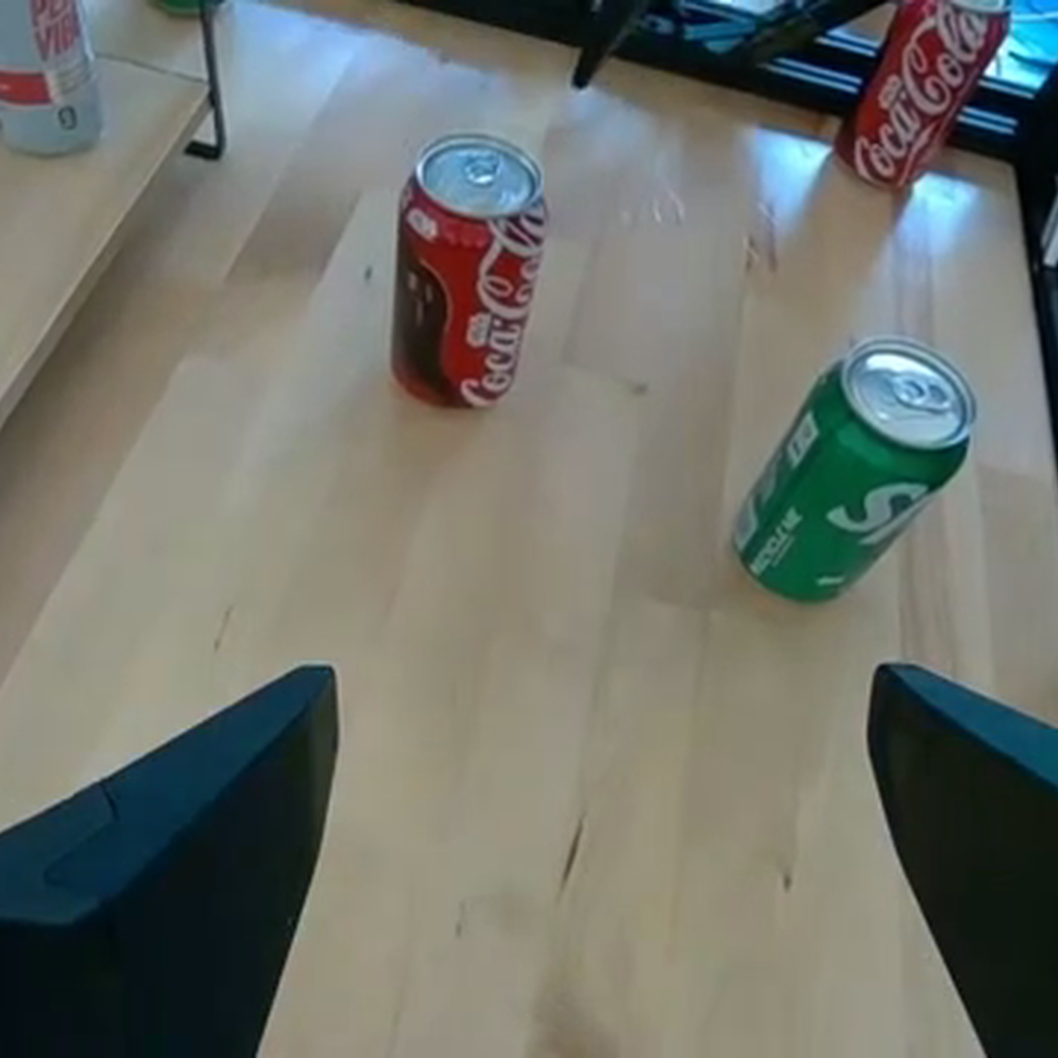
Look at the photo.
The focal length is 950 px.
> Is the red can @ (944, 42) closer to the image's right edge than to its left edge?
Yes
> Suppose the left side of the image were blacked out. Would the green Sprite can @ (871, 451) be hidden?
No
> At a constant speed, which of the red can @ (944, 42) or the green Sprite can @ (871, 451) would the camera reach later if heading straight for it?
The red can
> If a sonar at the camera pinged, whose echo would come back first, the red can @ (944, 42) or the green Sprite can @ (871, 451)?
The green Sprite can
